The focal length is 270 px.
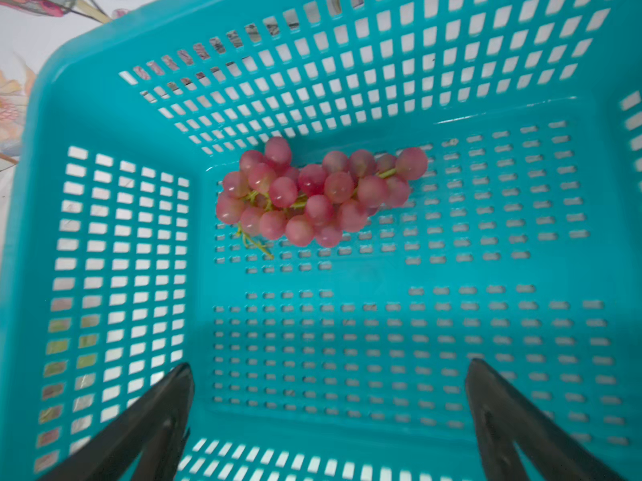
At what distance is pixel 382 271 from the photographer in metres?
0.183

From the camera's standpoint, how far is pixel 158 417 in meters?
0.077

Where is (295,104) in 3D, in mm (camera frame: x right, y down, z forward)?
(-17, -81, 171)

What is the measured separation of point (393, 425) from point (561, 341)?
0.349 feet

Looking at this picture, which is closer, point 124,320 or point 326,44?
point 326,44

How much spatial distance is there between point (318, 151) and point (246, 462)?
0.651 feet

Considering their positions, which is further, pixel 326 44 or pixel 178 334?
pixel 178 334

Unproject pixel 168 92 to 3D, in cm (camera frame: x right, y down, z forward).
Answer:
(-9.5, -8.6, 16.6)

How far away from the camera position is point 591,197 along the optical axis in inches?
5.84

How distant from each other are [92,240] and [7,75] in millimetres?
201

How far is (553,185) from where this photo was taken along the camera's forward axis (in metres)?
0.155

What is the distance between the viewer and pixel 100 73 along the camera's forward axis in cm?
15.3

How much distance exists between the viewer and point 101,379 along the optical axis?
170mm

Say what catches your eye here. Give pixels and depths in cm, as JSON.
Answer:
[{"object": "teal basket", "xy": [11, 252], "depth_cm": 14.2}]

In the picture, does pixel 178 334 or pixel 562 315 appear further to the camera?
pixel 178 334

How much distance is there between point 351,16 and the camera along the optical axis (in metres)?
0.122

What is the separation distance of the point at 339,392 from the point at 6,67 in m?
0.367

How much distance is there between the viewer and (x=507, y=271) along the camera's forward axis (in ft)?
0.522
